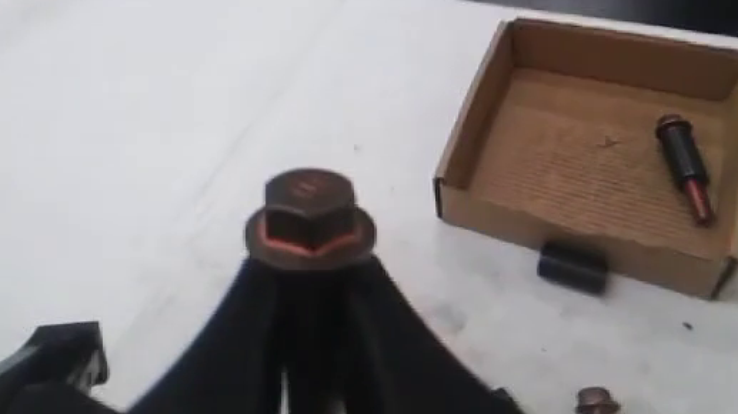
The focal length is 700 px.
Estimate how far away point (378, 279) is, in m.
0.106
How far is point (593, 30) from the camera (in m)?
0.470
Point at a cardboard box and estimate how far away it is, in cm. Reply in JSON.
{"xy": [551, 157], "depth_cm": 44.6}
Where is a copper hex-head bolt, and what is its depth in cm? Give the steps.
Pixel: (310, 226)
Endpoints: (251, 219), (370, 219)
Span in pixels = 370 - 251 = 119 px
True span: about 1.9 cm
Depth = focal length * true span / span in pixels = 700 * 1.9 / 119 = 11.2 cm
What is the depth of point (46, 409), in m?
0.153
